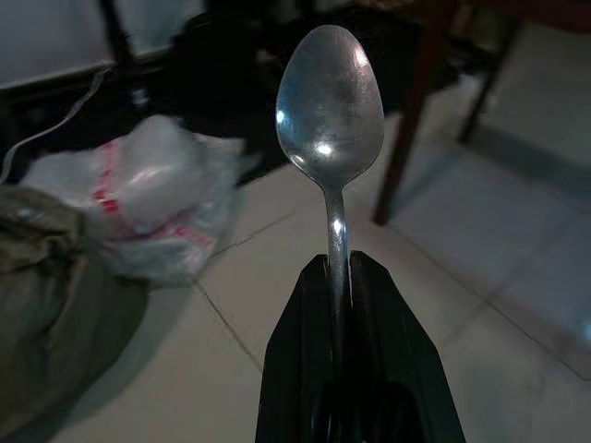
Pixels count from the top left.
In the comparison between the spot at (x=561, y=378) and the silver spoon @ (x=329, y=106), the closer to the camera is the silver spoon @ (x=329, y=106).
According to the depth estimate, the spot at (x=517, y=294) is 92.1 cm from the camera.
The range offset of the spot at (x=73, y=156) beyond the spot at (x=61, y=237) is 32.9 cm.
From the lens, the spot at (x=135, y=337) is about 84.2 cm away.
